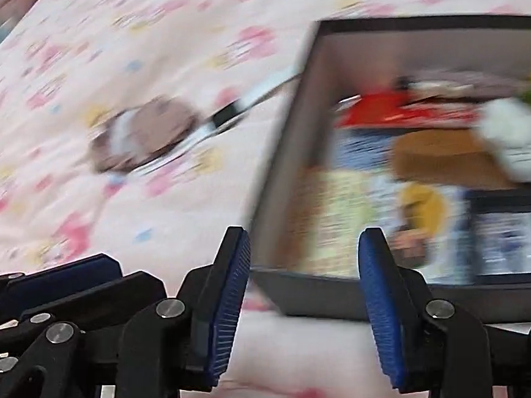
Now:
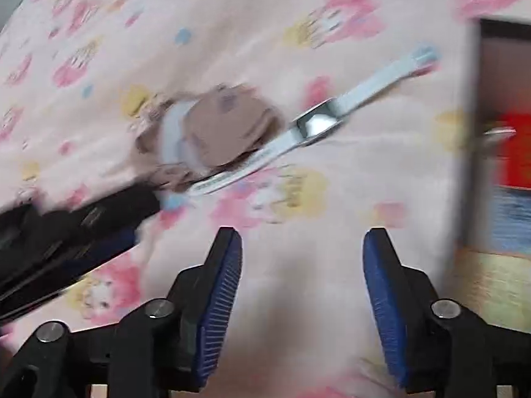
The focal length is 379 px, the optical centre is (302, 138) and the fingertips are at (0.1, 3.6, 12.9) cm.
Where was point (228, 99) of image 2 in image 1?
[162, 106]
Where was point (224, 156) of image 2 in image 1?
[158, 143]
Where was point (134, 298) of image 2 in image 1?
[82, 249]
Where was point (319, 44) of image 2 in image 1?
[230, 66]
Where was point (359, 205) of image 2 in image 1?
[248, 162]
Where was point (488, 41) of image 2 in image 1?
[328, 36]
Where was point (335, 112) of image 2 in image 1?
[238, 108]
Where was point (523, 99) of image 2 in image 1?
[366, 80]
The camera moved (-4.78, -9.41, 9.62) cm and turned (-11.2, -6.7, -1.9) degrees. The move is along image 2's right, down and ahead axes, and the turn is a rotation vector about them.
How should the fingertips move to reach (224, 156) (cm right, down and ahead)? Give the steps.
Match in image 1: (158, 143)
Lens distortion: small
With the camera's turn undone = (158, 143) rotated by (11.2, 6.7, 1.9) degrees = (206, 65)
Disparity in y = 65 − 156 = -91 px
Pixels from centre = 65 − 138 = -73 px
Depth = (focal length × move down − pixels from centre × move ahead) ÷ disparity = (379 × (-9.41) − (-73) × 9.62) ÷ (-91) = (-3566.39 − (-702.26)) ÷ (-91) = -2864.13 ÷ (-91) = 31.5 cm
Right of the camera = (x − centre x) × depth ÷ focal length = (224 − 302) × 31.5 ÷ 379 = -6.5 cm
Down from the camera = (y − centre y) × depth ÷ focal length = (156 − 138) × 31.5 ÷ 379 = 1.5 cm
From the fingertips = (right, down, depth) − fingertips = (-6.5, 1.5, 31.5) − (0.1, 3.6, 12.9) = (-6.6, -2.1, 18.6) cm
Would closing now pinch that exact spot? no
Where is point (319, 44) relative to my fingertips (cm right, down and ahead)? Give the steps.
Match in image 1: (230, 66)
Lens distortion: small
With the camera's turn undone = (230, 66) rotated by (11.2, 6.7, 1.9) degrees = (276, -15)
Disparity in y = -15 − 44 = -59 px
Pixels from centre = -15 − 138 = -153 px
Depth = (focal length × move down − pixels from centre × move ahead) ÷ disparity = (379 × (-9.41) − (-153) × 9.62) ÷ (-59) = (-3566.39 − (-1471.86)) ÷ (-59) = -2094.53 ÷ (-59) = 35.5 cm
Right of the camera ≈ 1.6 cm
Down from the camera ≈ -9.0 cm
From the fingertips = (right, down, depth) − fingertips = (1.6, -9.0, 35.5) − (0.1, 3.6, 12.9) = (1.5, -12.6, 22.6) cm
Would closing now pinch that exact spot? no
